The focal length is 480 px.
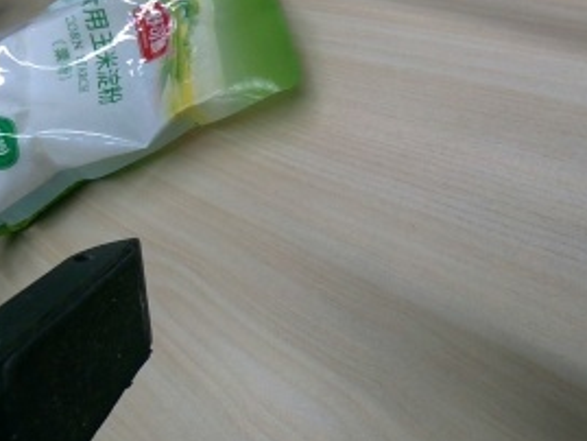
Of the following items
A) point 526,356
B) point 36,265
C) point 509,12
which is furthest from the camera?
point 36,265

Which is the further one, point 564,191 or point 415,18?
point 415,18

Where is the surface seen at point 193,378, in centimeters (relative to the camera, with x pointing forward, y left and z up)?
(18.4, 3.8, -6.0)

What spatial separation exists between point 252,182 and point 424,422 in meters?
0.117

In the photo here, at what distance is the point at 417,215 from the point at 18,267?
22.0 centimetres

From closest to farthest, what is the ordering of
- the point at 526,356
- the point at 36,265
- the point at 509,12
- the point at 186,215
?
1. the point at 526,356
2. the point at 509,12
3. the point at 186,215
4. the point at 36,265

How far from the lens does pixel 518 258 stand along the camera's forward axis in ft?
0.458

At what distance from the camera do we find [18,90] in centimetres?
23.9

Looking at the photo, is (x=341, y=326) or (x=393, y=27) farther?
(x=393, y=27)

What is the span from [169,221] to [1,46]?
129 millimetres

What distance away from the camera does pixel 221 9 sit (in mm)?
227

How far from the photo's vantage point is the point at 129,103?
0.748ft

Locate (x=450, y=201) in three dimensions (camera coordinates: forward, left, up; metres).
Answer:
(0.157, -0.054, 0.006)

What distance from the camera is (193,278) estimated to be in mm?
203

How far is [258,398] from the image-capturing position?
167 millimetres

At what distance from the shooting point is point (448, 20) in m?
0.184

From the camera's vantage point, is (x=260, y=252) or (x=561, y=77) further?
(x=260, y=252)

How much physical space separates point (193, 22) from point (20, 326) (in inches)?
7.81

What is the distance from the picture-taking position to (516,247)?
5.55 inches

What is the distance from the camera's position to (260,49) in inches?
8.25

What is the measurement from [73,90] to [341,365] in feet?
0.594

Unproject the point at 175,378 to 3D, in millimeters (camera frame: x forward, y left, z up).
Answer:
(188, 45, -62)

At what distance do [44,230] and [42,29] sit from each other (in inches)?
4.08
